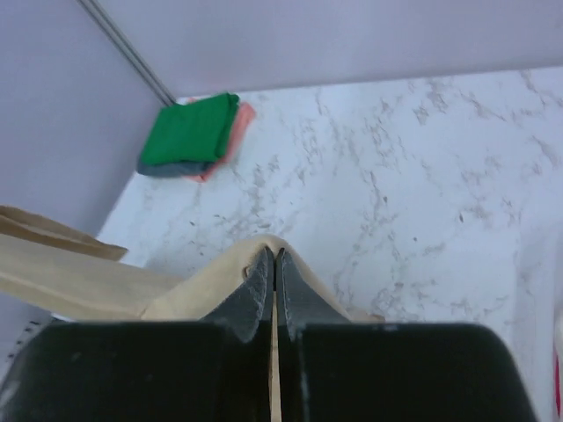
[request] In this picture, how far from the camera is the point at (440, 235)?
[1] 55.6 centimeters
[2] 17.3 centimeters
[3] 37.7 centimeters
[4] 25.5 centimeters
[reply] 1
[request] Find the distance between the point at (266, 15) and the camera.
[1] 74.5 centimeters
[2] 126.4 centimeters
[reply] 1
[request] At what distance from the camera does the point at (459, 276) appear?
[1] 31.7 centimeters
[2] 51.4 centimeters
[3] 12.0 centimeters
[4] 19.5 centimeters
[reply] 2
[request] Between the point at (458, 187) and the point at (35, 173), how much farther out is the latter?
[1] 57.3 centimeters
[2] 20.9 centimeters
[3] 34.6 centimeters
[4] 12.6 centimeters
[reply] 2
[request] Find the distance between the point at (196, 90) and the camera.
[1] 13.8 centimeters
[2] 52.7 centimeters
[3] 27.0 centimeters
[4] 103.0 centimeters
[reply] 4
